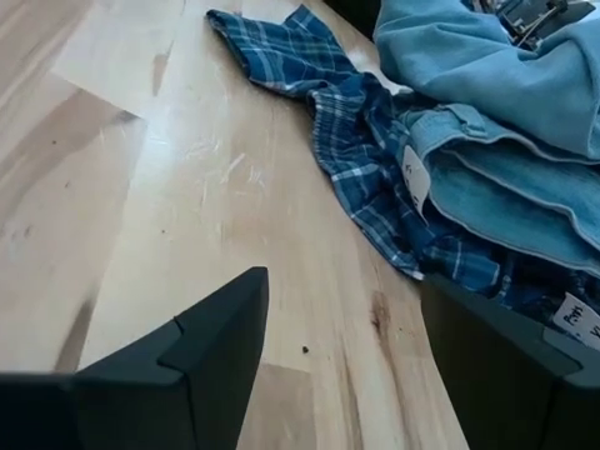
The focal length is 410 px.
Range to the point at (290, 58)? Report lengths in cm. Looks like 28.9 centimeters.
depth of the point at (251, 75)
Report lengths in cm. Estimated at 26.4 centimeters.
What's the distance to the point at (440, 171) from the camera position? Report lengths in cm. It's roughly 25.8 centimeters from the lens.
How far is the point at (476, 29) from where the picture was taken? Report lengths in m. The depth is 0.304 meters.
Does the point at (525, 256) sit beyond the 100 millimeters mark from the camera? Yes.
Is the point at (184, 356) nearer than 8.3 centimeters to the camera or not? Yes.
